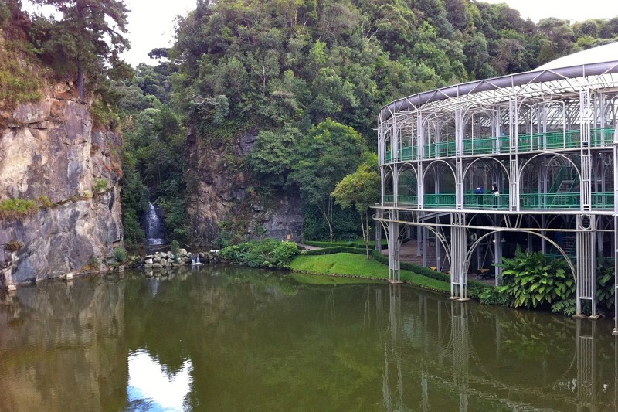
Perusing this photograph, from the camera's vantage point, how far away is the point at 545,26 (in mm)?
67688

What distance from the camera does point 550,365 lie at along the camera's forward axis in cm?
1820

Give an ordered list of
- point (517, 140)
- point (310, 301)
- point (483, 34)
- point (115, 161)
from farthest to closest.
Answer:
point (483, 34), point (115, 161), point (310, 301), point (517, 140)

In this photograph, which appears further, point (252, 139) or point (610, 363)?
point (252, 139)

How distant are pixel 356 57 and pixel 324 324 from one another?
35.9 metres

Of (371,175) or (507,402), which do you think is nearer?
(507,402)

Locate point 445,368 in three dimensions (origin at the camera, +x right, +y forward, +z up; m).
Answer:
(4.86, 18.48, -5.79)

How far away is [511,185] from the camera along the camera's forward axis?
24469mm

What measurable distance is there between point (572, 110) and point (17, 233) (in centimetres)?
3395

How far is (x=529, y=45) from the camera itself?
64.9m

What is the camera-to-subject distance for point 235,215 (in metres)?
46.8

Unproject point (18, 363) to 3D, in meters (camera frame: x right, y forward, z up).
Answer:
(-10.96, 19.52, -5.94)

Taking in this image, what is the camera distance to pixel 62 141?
36844mm

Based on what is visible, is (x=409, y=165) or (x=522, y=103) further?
(x=409, y=165)

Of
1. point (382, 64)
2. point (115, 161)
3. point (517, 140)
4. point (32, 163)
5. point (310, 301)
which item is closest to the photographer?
point (517, 140)

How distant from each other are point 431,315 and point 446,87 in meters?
11.8

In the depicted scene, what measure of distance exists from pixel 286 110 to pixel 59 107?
62.3 feet

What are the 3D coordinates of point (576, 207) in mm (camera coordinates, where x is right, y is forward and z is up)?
(11738, 22719, -68)

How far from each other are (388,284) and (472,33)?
45.7 metres

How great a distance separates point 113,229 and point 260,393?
29.2m

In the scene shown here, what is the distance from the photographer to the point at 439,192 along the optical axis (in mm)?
32094

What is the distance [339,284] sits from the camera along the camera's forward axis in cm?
3328

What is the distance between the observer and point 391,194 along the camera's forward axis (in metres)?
36.8
